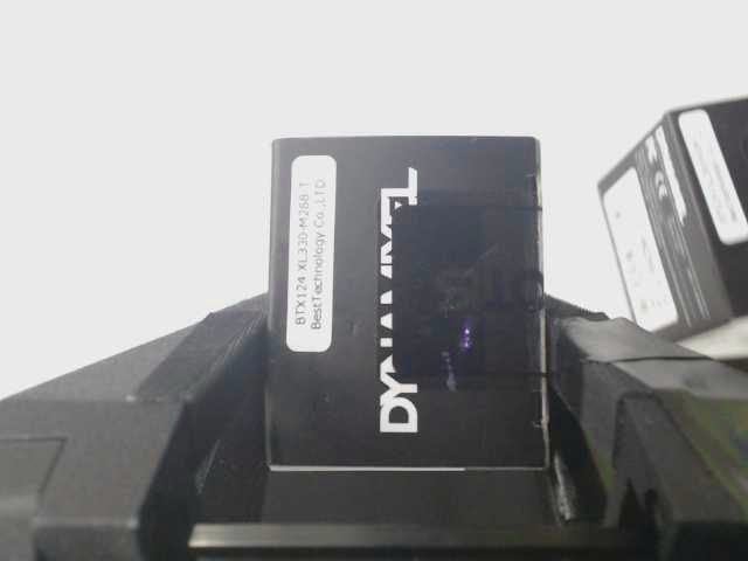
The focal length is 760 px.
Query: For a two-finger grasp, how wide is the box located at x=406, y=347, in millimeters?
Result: Around 45 millimeters across.
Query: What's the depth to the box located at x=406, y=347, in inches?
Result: Close to 4.9 inches.
